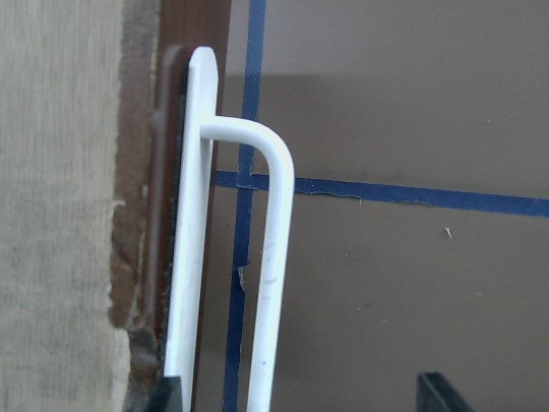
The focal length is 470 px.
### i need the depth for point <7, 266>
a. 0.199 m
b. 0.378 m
a

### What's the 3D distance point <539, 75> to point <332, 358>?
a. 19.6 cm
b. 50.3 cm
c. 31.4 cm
a

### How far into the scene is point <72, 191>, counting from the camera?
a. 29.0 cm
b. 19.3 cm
b

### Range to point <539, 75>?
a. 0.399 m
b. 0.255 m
b

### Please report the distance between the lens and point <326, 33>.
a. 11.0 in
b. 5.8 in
a

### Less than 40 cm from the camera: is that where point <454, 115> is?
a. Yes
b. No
a

